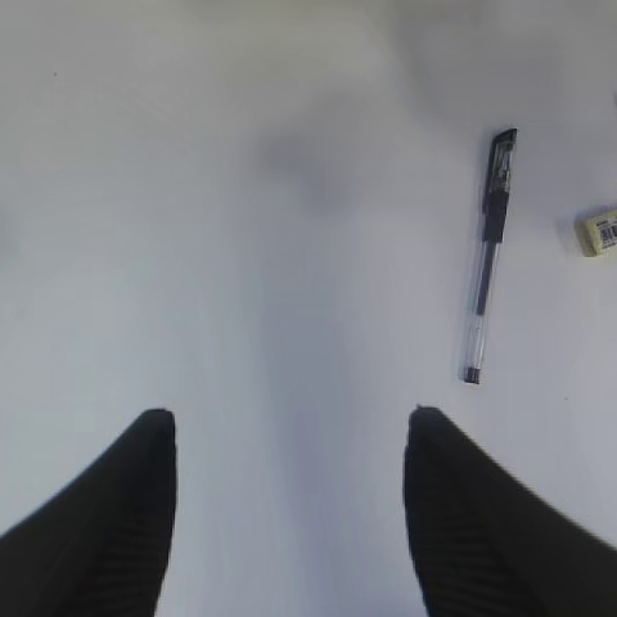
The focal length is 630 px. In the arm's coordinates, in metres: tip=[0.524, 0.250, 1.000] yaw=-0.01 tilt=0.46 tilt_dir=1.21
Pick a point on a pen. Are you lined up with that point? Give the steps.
Pen: pixel (495, 199)
Spot straight below the gripper: (215, 371)
Error right in the picture ≈ 0.161 m
Error up in the picture ≈ 0.101 m
Picture right, in the arm's axes = (cos(yaw), sin(yaw)) = (cos(-0.01), sin(-0.01)) = (1.000, -0.010)
Picture up, in the arm's axes = (-sin(yaw), cos(yaw)) = (0.010, 1.000)
Move = error right × picture right + error up × picture up = 0.161 × (1.000, -0.010) + 0.101 × (0.010, 1.000) = (0.162, 0.099) m
Target = tip + move = (0.524, 0.250) + (0.162, 0.099) = (0.686, 0.349) m
Length of the move = √(0.162² + 0.099²) = 0.190 m
Lined up (within 0.02 m)? 0.190 ≥ 0.02, so no
